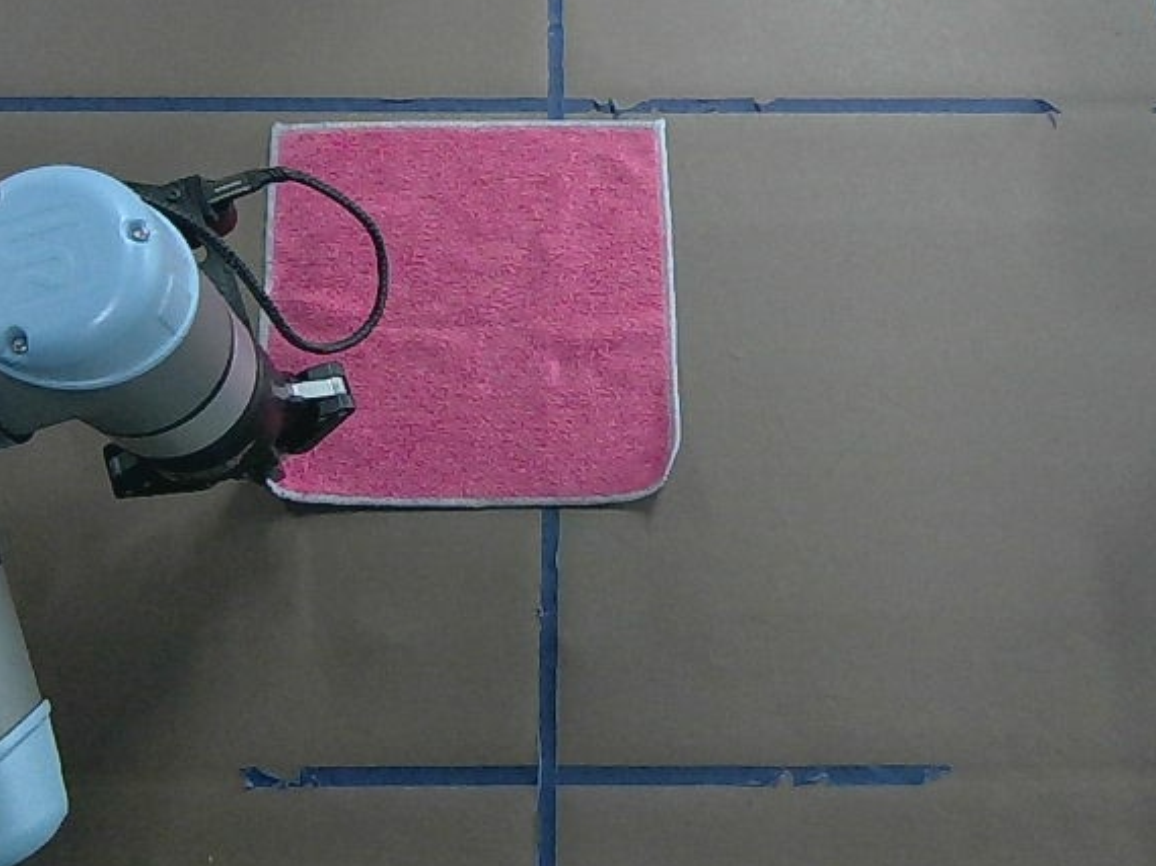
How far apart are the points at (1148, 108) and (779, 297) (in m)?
0.272
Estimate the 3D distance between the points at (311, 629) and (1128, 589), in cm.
45.5
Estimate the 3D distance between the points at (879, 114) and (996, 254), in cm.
11.5
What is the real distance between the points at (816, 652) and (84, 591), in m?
0.407
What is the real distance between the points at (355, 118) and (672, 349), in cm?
24.8
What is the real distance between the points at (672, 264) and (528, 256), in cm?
8.7
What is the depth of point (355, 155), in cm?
88.2
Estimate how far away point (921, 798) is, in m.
0.757
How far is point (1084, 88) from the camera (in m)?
0.905
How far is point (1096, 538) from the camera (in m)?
0.802
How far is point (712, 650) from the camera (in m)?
0.780
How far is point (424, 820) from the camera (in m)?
0.746
